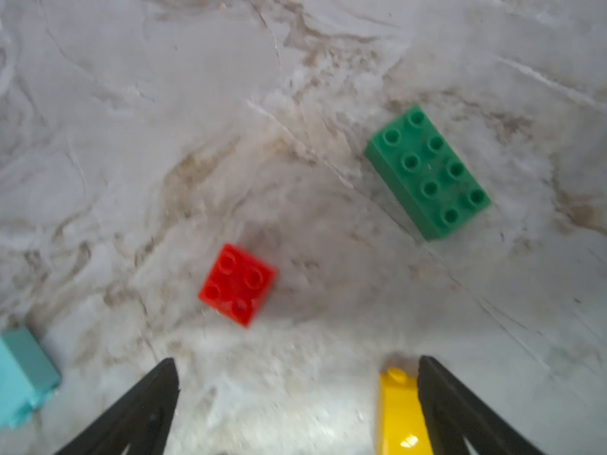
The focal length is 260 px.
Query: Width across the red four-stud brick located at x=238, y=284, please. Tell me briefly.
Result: Just about 3.3 centimeters.
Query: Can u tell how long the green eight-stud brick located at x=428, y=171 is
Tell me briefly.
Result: 6.2 centimeters end to end.
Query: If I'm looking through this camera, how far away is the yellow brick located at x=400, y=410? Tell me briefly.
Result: Somewhere near 12.7 centimeters.
